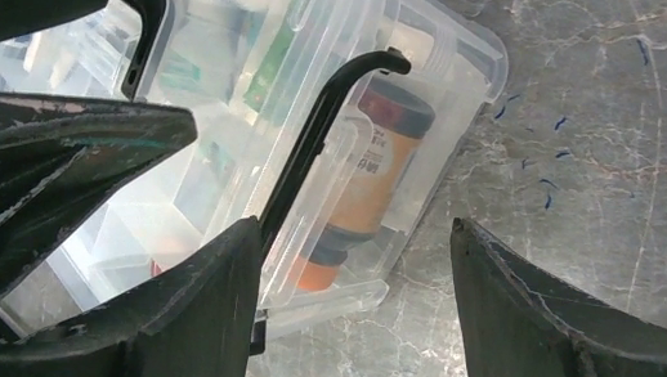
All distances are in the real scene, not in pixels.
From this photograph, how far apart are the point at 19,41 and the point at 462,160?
0.210 meters

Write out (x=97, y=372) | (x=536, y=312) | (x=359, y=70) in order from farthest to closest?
(x=359, y=70) > (x=536, y=312) > (x=97, y=372)

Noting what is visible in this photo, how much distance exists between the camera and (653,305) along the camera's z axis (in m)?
0.212

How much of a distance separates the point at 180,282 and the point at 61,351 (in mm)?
37

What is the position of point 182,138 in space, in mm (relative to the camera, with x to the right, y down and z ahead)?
(-45, -15, 168)

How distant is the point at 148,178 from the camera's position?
0.657ft

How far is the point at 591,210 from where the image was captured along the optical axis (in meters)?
0.227

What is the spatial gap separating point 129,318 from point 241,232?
0.158 ft

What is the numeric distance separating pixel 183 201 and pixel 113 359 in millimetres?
127

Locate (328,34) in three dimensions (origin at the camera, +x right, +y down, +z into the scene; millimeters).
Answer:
(-1, -41, 146)

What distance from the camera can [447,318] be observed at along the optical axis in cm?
26.7

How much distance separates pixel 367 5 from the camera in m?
0.145

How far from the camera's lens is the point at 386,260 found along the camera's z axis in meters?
0.273

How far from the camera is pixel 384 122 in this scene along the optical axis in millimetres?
214

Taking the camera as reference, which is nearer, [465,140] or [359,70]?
[359,70]

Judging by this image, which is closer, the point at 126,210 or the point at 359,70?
the point at 359,70

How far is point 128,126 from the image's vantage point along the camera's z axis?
149 millimetres

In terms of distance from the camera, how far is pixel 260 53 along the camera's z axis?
0.162 m

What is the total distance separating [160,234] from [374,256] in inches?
4.15

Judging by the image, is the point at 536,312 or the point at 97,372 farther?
the point at 536,312

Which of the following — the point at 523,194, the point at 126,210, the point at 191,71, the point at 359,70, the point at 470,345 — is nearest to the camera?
the point at 470,345

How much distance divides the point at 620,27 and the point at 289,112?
15.3cm

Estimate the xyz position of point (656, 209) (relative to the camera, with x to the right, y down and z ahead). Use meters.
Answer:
(0.127, 0.008, 0.212)
